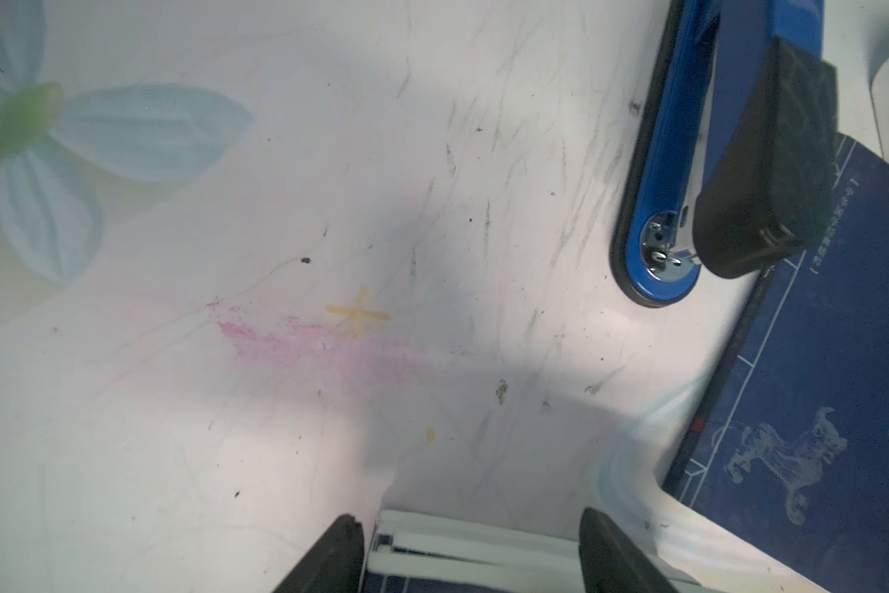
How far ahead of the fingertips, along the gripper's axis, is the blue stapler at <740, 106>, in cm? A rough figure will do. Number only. 6
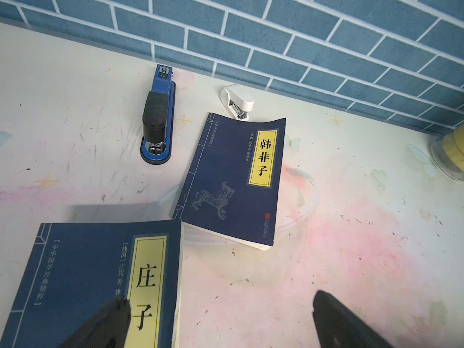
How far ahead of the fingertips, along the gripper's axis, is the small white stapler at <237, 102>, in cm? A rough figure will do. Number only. 28
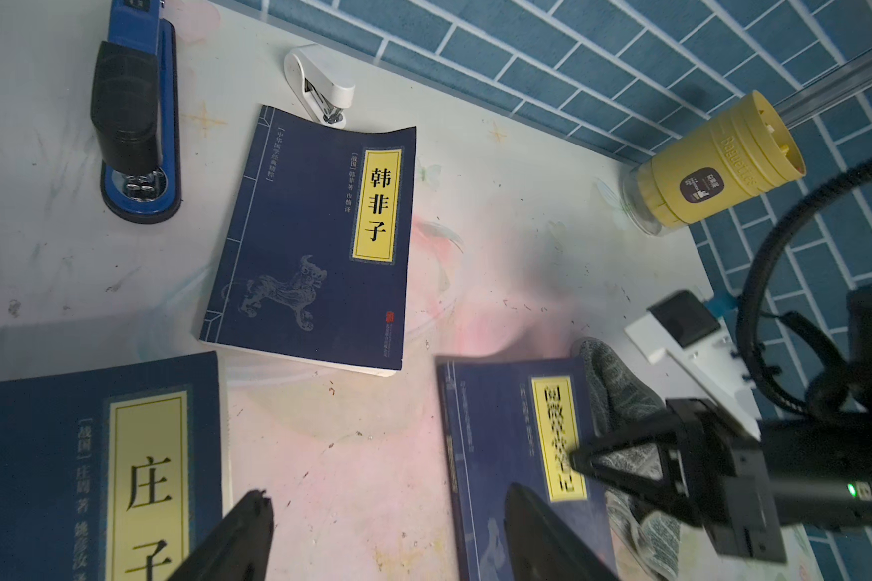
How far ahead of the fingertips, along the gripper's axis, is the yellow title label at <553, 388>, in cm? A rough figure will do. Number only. 16
